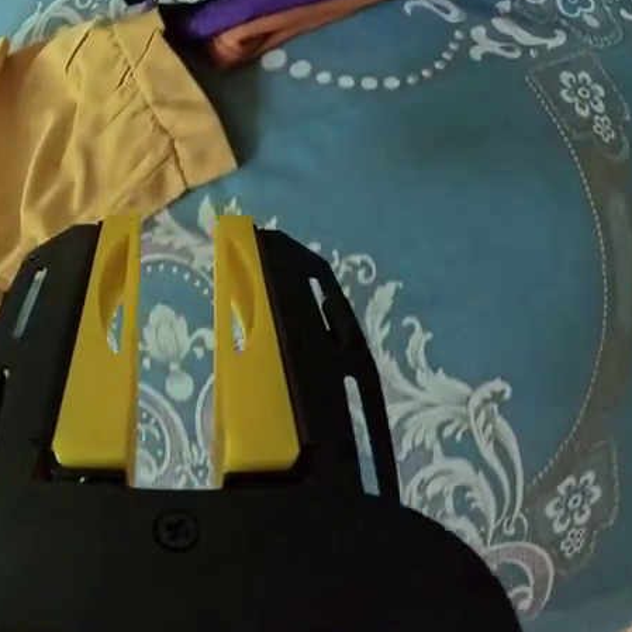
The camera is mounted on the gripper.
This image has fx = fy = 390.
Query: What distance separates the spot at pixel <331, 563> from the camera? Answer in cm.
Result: Approx. 5.3 centimetres.
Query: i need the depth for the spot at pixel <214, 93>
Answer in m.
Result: Approx. 0.262 metres.
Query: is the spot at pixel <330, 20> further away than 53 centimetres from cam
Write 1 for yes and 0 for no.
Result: 0
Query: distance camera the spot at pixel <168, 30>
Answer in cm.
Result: Approx. 22.8 centimetres.
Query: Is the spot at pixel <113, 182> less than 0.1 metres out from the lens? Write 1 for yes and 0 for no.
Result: 0
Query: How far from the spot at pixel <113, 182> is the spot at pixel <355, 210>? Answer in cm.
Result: Approx. 17.9 centimetres.
